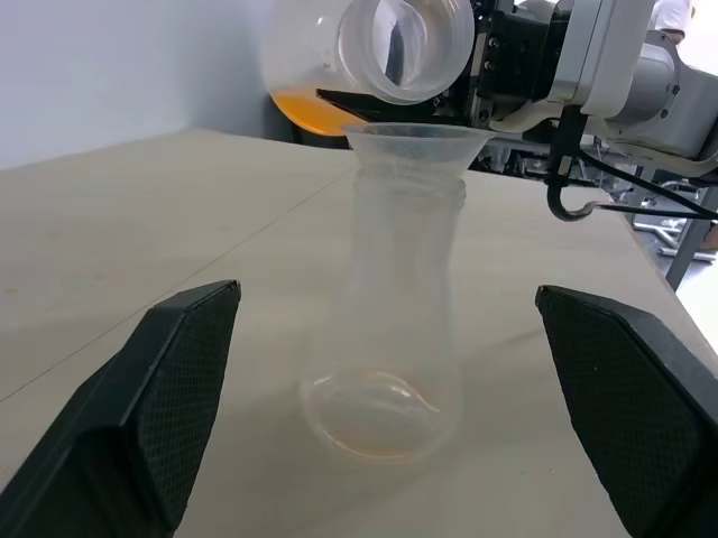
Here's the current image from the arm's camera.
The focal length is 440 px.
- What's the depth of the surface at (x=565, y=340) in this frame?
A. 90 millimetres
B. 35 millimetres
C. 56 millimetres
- A
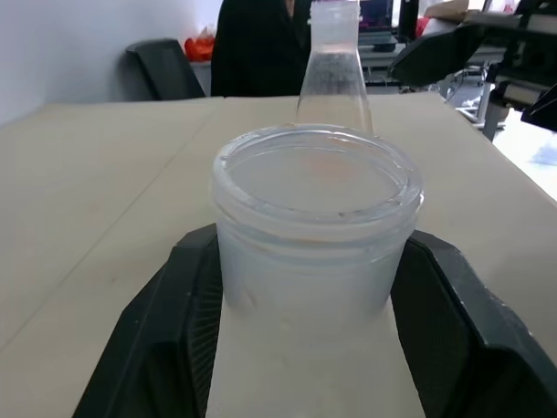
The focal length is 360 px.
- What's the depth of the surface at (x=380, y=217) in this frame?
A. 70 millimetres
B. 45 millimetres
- A
